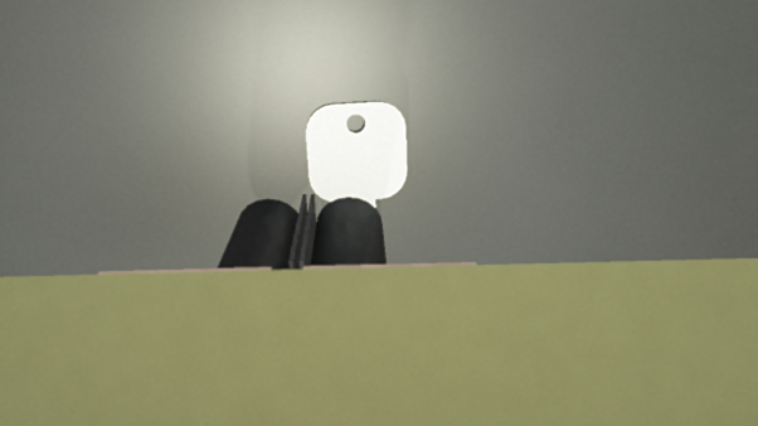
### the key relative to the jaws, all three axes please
right by 1.0 cm / up by 1.5 cm / forward by 0.6 cm

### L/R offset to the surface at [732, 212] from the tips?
right by 9.7 cm

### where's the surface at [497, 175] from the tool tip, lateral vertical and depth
right by 4.0 cm / up by 0.7 cm / forward by 1.1 cm

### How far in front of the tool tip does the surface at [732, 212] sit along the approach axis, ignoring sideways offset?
1.5 cm

